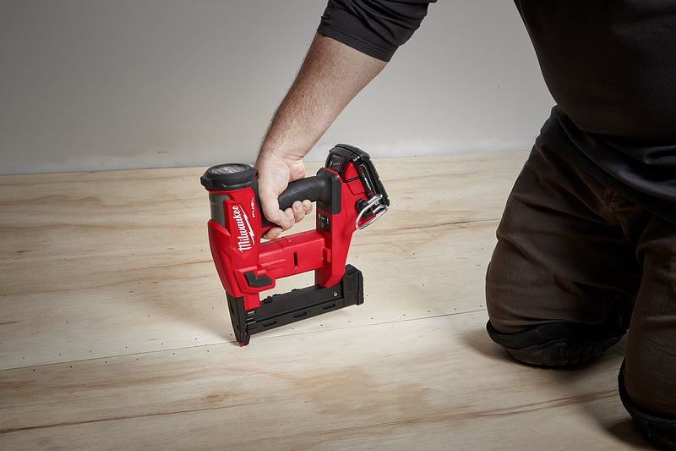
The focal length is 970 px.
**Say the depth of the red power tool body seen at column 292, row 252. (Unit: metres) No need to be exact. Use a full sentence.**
In camera coordinates, the red power tool body seen at column 292, row 252 has a depth of 1.43 m.

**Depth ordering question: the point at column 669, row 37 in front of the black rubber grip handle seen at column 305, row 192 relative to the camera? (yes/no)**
yes

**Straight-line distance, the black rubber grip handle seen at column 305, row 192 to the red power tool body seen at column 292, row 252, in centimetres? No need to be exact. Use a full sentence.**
In the real scene, the black rubber grip handle seen at column 305, row 192 and the red power tool body seen at column 292, row 252 are separated by 9 cm, point to point.

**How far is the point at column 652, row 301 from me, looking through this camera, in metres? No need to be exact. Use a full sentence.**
The estimated depth of the point at column 652, row 301 from the camera is 1.23 m.

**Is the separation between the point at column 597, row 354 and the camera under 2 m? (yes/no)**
yes

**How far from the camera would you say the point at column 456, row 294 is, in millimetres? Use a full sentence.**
The z-distance from the camera to the point at column 456, row 294 is 1604 mm.

